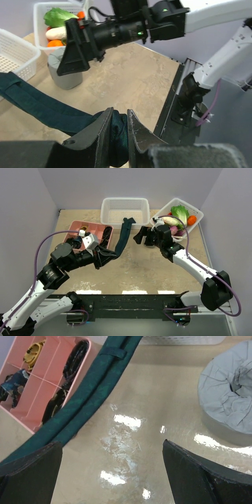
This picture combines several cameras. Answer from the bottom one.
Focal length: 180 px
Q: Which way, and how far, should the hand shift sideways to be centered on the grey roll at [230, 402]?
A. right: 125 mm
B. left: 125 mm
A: A.
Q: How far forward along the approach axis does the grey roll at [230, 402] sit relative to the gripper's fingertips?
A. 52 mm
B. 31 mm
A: A.
